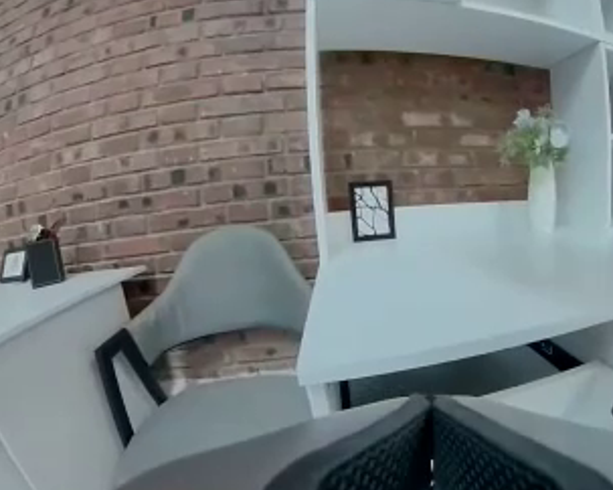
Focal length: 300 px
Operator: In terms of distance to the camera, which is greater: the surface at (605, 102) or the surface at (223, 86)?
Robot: the surface at (223, 86)
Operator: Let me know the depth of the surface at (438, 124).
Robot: approximately 78.0cm
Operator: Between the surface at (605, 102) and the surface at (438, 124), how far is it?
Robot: approximately 45.8cm
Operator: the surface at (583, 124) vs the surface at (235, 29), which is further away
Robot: the surface at (235, 29)
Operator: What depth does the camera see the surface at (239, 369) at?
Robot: approximately 95.3cm
